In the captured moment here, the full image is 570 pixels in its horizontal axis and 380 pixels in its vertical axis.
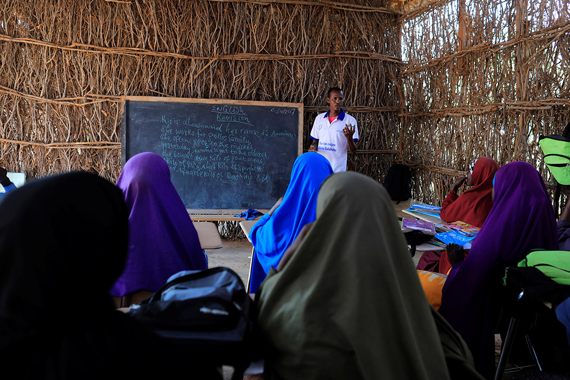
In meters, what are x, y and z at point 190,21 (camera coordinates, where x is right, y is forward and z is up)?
(-1.15, 5.16, 2.06)

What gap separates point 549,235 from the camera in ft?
6.82

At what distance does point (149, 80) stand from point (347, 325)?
479 cm

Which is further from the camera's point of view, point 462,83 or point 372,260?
point 462,83

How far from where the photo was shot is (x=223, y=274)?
4.49ft

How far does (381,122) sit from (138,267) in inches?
176

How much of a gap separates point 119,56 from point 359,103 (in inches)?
122

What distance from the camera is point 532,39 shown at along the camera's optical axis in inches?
142

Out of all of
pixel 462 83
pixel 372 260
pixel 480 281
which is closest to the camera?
pixel 372 260

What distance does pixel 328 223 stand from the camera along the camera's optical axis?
1126 mm

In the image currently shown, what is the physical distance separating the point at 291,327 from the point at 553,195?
3360 mm

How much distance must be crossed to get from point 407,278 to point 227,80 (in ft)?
15.2

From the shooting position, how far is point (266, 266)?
8.75 feet

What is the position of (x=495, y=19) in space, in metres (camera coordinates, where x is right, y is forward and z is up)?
(2.10, 4.11, 1.70)

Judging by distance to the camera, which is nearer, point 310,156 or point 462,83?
point 310,156

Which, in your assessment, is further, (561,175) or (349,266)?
(561,175)

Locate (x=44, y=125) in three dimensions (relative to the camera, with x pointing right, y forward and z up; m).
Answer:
(-2.91, 5.19, 0.78)

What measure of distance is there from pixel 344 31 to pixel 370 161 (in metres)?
1.78

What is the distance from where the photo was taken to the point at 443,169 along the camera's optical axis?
4995 mm

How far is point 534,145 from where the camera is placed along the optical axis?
3.69m

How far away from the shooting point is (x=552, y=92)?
3.50 m

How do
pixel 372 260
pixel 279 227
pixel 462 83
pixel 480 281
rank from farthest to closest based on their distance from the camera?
1. pixel 462 83
2. pixel 279 227
3. pixel 480 281
4. pixel 372 260

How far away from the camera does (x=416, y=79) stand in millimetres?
5530
